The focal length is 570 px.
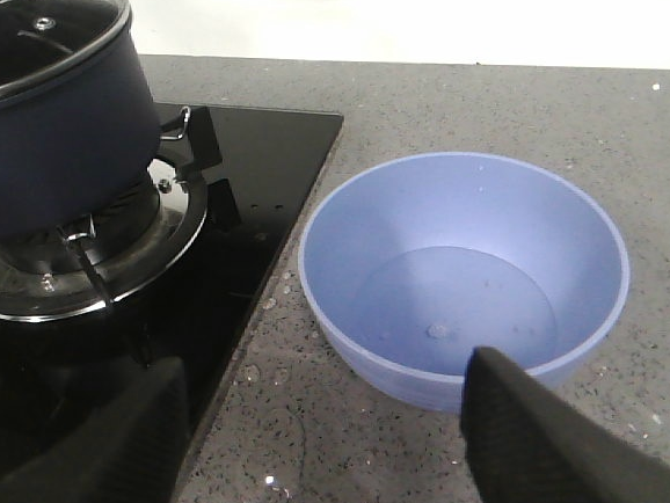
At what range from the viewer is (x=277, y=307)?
343 mm

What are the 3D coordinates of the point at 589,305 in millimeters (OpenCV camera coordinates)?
(113, 24, 257)

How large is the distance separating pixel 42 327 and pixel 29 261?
4.4cm

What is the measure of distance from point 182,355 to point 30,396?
8.1 centimetres

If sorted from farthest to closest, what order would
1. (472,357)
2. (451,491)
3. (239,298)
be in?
(239,298)
(451,491)
(472,357)

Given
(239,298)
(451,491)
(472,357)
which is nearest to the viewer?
(472,357)

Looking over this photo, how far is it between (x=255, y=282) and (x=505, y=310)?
5.86 inches

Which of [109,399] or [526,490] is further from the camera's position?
[109,399]

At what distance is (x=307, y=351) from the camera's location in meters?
0.32

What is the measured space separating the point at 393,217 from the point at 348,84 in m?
0.24

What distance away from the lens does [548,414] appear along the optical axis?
0.09 meters

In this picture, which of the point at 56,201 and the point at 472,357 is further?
the point at 56,201

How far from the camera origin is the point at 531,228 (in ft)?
0.98

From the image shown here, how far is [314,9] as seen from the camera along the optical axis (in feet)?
1.78

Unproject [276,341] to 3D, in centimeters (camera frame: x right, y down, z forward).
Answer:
(-3.4, 5.1, 32.6)

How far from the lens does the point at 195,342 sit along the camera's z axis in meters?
0.32

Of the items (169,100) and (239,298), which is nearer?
(239,298)

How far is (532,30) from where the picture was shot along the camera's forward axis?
0.50m

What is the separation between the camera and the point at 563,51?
506 millimetres

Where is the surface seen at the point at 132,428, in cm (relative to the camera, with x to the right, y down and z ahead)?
(-3.0, 2.6, 8.5)

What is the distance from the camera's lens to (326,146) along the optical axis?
0.45m

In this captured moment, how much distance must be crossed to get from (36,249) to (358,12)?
35.6cm

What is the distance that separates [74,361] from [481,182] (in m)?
0.25
